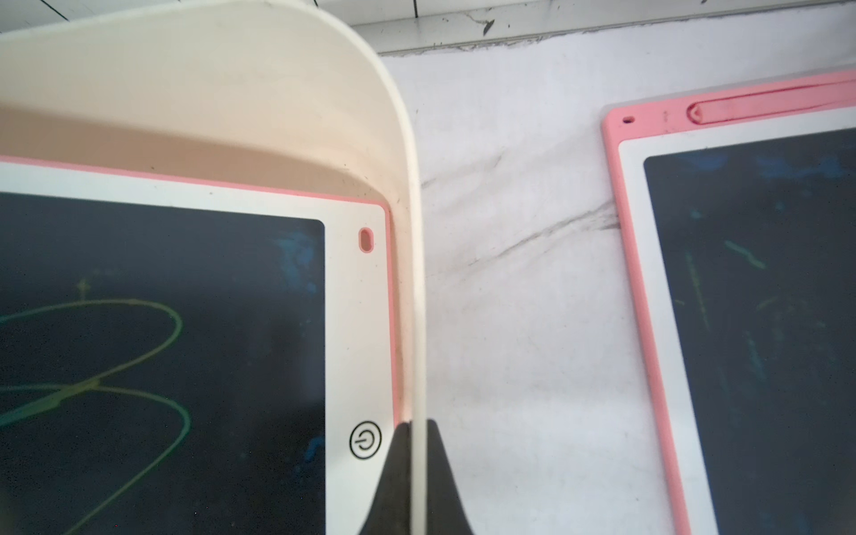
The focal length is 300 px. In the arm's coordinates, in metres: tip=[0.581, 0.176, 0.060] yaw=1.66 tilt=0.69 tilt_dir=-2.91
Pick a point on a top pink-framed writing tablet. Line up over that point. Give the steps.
Top pink-framed writing tablet: at (732, 168)
Going straight down, the gripper lands at: (417, 438)
Offset right in the picture ≈ 0.125 m
Offset up in the picture ≈ 0.091 m
Picture right, in the arm's axes = (cos(yaw), sin(yaw)) = (cos(1.66), sin(1.66)) = (-0.089, 0.996)
Picture up, in the arm's axes = (-sin(yaw), cos(yaw)) = (-0.996, -0.089)
Move = offset right · picture right + offset up · picture up = 0.125 · (-0.089, 0.996) + 0.091 · (-0.996, -0.089) = (-0.102, 0.116) m
Target = tip + move = (0.581, 0.176) + (-0.102, 0.116) = (0.479, 0.292) m
Distance to move = √((-0.102)² + 0.116²) = 0.154 m
Lined up before the move (within 0.02 m)? 0.154 ≥ 0.02, so no
